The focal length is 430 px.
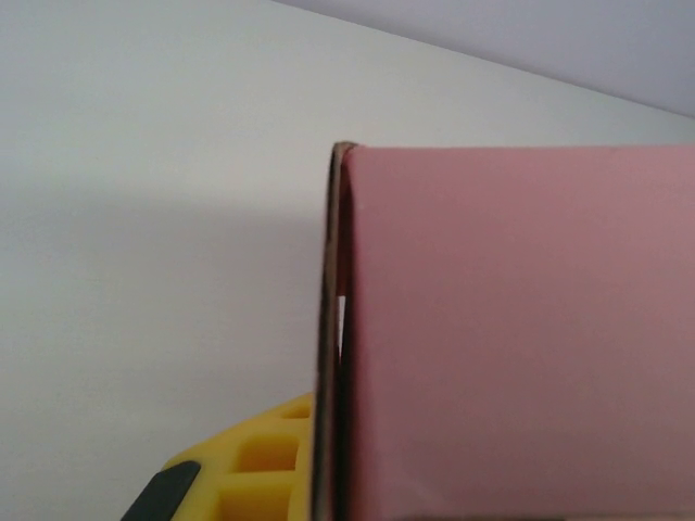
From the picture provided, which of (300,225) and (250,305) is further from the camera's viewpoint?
(300,225)

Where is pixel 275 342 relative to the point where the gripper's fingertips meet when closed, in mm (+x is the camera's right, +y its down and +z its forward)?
(-40, 11, 143)

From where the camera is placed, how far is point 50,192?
0.799ft

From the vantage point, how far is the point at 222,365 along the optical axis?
22.0 centimetres

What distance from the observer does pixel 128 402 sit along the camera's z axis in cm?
19.7

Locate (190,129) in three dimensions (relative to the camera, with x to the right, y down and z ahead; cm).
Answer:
(-11.0, -9.4, 30.5)

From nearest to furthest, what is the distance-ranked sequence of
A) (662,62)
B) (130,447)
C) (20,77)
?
(130,447) < (20,77) < (662,62)

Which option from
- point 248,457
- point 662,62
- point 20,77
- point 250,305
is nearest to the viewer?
point 248,457

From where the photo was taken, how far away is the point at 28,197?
23.8cm

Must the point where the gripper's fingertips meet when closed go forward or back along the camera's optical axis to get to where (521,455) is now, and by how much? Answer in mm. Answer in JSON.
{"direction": "back", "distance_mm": 43}

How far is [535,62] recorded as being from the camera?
1.941 ft

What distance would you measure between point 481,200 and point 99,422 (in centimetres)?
19.3

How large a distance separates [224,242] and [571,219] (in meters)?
0.22

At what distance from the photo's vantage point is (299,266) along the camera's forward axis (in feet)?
0.88

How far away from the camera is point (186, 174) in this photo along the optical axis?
0.28 m

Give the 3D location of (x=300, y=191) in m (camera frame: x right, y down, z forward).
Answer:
(-0.031, -0.049, 0.305)

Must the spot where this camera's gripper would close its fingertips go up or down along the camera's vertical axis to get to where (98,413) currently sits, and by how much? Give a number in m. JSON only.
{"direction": "down", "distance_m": 0.034}

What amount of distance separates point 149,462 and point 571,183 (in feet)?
0.64

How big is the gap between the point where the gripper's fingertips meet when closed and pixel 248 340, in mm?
150

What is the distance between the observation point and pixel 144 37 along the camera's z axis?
346 mm

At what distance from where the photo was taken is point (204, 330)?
0.23 m

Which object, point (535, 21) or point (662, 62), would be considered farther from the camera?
point (662, 62)

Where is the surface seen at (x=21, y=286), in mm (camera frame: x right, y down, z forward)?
(-161, 13, 210)

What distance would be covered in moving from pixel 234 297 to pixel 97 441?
0.09 metres

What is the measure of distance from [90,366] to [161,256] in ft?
0.23

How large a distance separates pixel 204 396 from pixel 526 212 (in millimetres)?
183

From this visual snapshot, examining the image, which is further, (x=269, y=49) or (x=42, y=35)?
(x=269, y=49)
